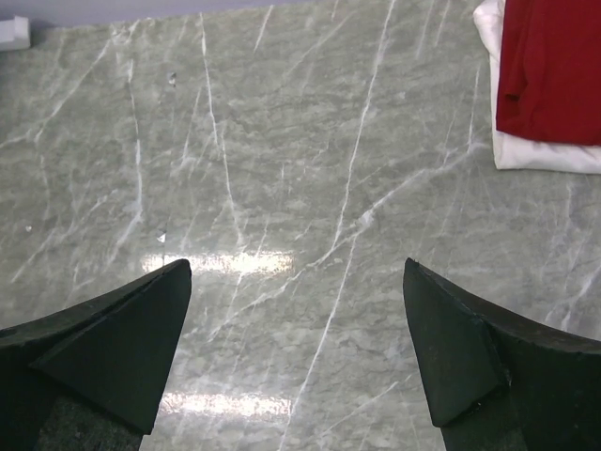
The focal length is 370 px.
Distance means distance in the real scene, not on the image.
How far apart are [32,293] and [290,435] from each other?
342 mm

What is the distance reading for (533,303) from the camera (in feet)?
1.186

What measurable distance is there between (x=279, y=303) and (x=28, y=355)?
33.6 cm

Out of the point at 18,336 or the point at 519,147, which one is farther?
the point at 519,147

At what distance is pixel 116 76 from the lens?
0.467 metres

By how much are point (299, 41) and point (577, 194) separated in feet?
1.143

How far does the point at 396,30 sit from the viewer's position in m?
0.426

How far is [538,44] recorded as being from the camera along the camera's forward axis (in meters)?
0.350

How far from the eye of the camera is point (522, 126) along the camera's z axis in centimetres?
35.2

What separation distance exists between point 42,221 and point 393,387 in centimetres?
45.0

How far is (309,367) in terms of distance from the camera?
1.246 ft

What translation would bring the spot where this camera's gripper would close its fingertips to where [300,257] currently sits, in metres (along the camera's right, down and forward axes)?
(-0.002, 0.018, 0.250)

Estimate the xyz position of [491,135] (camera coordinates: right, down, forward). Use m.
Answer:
(0.197, -0.094, 0.393)

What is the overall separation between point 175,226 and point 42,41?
1.074 ft

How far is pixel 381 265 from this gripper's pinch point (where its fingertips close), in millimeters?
253

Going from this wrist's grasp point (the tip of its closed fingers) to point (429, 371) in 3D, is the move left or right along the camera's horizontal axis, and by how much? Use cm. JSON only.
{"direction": "right", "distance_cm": 4.4}

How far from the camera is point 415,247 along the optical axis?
15.16 inches

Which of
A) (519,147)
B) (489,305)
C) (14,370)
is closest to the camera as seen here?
(14,370)

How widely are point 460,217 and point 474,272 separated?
5.7 cm

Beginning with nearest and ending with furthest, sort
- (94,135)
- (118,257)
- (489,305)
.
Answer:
1. (489,305)
2. (118,257)
3. (94,135)

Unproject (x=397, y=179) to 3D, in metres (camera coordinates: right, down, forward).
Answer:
(0.097, -0.047, 0.399)

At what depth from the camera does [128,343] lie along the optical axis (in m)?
0.100

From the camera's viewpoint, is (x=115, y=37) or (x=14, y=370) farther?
(x=115, y=37)

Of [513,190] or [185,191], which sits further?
[185,191]

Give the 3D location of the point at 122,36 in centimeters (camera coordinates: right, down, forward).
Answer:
(-24.1, -24.4, 47.5)

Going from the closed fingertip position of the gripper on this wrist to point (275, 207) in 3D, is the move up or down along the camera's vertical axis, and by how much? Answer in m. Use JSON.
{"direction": "up", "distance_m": 0.037}

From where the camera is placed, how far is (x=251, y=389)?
0.384 m
